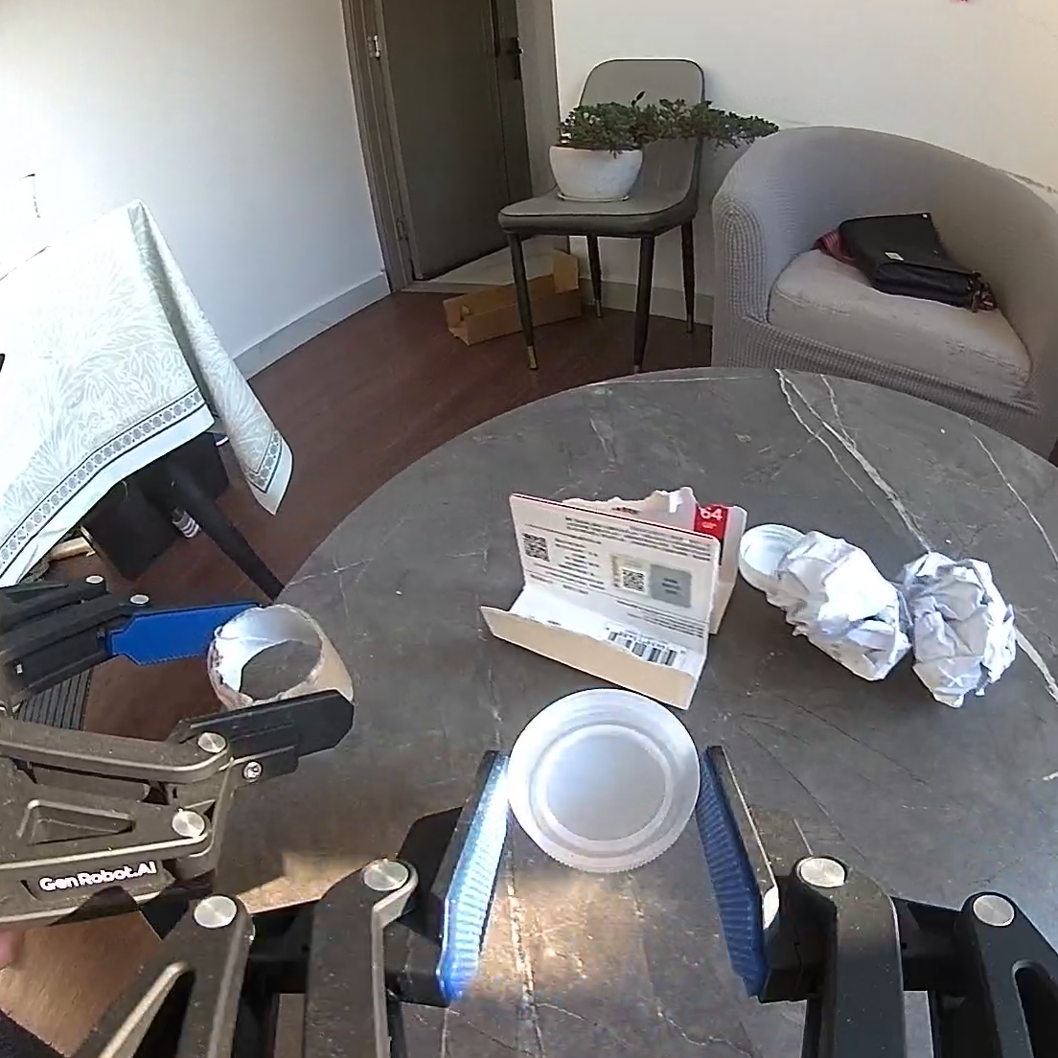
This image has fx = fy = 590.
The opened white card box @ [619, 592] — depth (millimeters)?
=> Approximately 202 millimeters.
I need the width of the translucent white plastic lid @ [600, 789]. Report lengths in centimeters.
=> Just about 3.9 centimeters.
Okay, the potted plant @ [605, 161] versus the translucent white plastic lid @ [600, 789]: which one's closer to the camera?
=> The translucent white plastic lid is the nearer one.
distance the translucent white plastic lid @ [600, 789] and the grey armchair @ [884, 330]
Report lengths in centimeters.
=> Just about 97.5 centimeters.
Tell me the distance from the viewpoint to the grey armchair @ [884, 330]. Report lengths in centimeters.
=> Its depth is about 81.3 centimeters.
